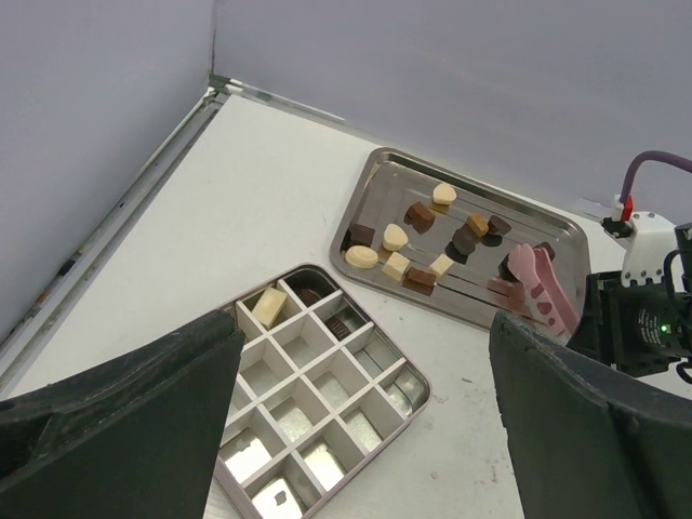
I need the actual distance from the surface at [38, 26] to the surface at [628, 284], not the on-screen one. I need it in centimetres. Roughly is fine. 54 centimetres
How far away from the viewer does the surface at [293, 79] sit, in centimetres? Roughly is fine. 72 centimetres
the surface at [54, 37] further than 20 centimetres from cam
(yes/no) yes
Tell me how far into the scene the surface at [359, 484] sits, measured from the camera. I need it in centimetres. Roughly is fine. 40 centimetres
